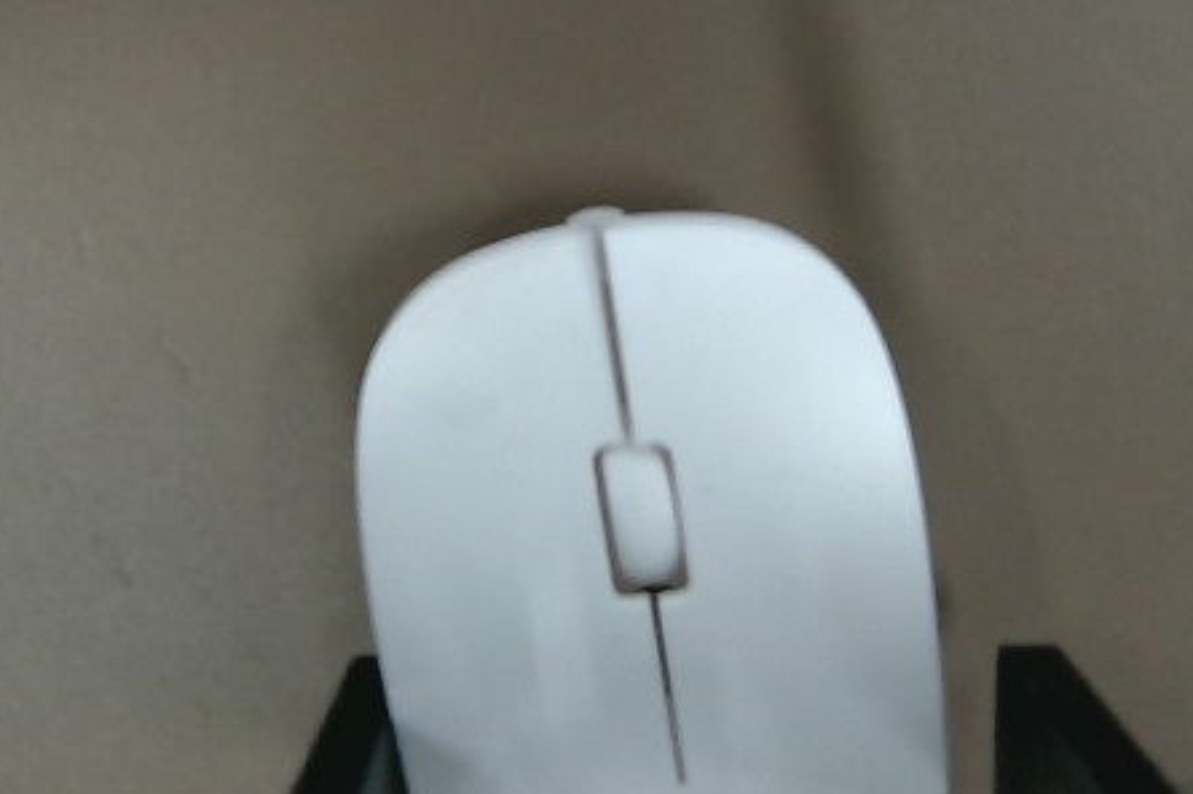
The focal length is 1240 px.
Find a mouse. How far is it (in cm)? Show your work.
Location: (647, 548)
Edges: (365, 577), (927, 542)
Span in the image = sqrt((927 - 365)^2 + (577 - 542)^2) = 563 px
Physical span ≈ 5.7 cm
Depth = focal length * physical span / span in the image = 1240 * 5.7 / 563 = 12.6 cm
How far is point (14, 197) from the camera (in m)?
0.130
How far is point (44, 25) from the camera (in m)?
0.124
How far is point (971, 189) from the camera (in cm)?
13.5
